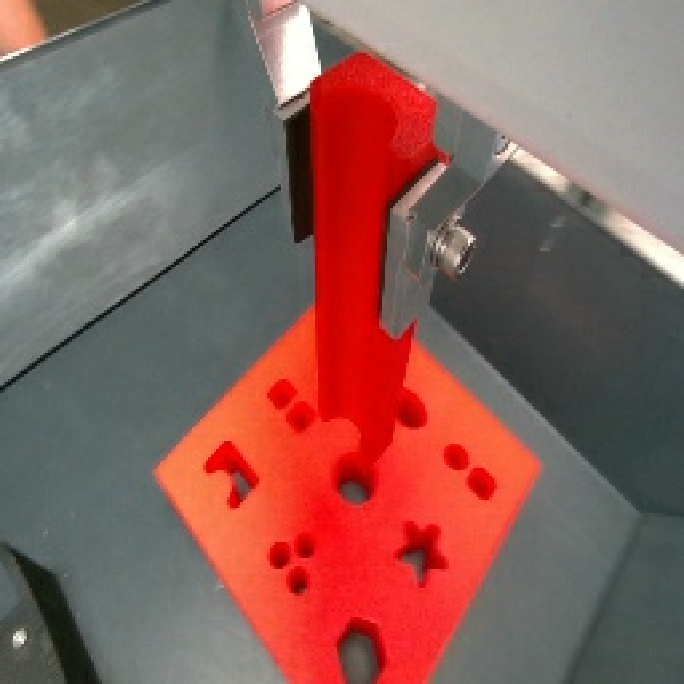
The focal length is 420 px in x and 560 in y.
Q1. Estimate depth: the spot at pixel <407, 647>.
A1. I'd say 0.287 metres.

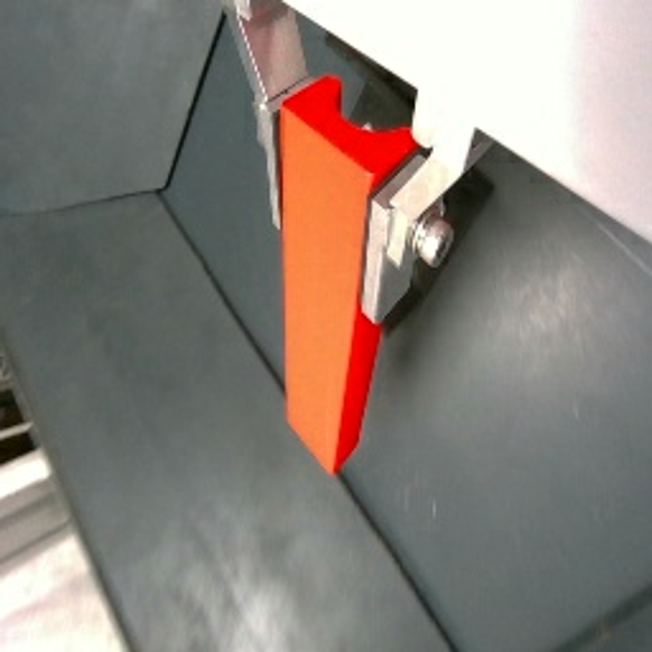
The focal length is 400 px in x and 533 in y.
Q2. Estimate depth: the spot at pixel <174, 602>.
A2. I'd say 0.339 metres.

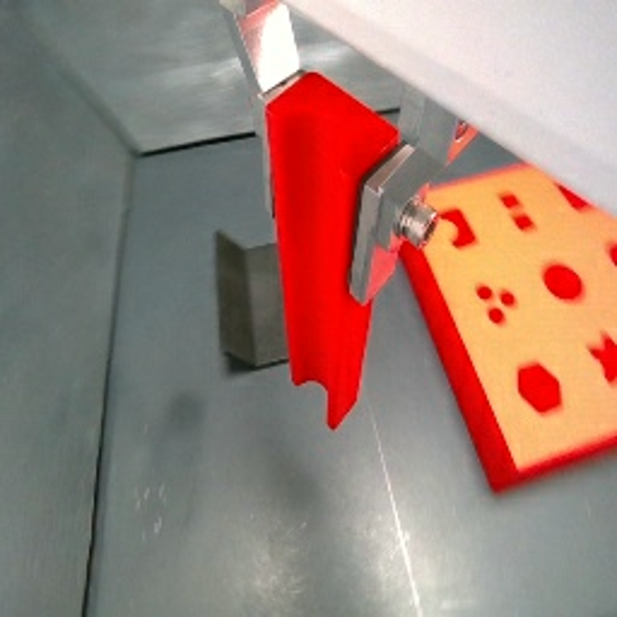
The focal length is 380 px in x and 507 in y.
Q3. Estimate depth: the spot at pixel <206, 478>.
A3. I'd say 0.331 metres.

